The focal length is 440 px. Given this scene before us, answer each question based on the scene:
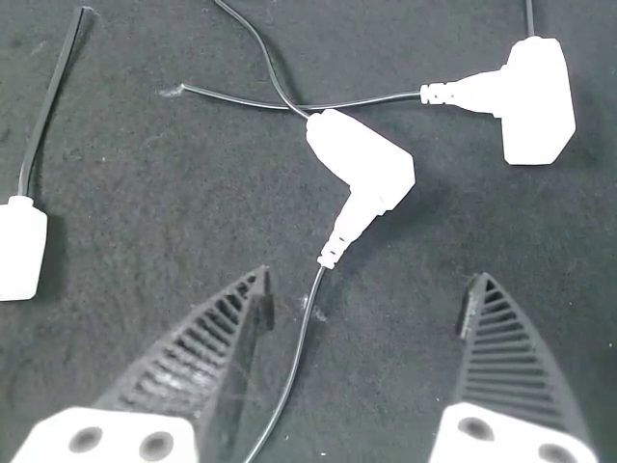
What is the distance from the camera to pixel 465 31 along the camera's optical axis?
8.96 inches

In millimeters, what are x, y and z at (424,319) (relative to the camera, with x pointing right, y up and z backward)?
(54, -41, -193)

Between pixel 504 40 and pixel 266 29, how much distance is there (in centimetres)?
12.9

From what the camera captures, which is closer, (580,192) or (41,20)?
(580,192)

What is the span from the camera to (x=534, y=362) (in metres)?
0.090

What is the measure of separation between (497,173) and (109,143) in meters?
0.211

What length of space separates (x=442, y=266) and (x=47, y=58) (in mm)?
277

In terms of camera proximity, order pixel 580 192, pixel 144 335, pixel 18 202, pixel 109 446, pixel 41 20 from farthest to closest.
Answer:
pixel 41 20 → pixel 18 202 → pixel 144 335 → pixel 580 192 → pixel 109 446

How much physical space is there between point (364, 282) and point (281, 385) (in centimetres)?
6.0

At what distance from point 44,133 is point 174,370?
237 mm

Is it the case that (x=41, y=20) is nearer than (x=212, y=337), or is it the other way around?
(x=212, y=337)

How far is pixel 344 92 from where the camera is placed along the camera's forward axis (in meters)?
0.233

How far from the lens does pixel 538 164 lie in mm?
201

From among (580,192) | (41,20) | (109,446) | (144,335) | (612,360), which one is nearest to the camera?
(109,446)

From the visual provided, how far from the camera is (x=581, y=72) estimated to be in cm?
20.8

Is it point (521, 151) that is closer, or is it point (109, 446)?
point (109, 446)

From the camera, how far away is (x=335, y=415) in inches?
7.48

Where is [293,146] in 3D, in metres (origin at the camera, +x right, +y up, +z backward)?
(-0.005, 0.042, -0.231)

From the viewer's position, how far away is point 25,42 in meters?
0.295

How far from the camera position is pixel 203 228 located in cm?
22.8

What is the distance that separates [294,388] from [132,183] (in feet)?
0.463

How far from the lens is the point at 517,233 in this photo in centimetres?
19.5

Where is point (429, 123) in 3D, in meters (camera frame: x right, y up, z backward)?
(0.063, 0.051, -0.218)
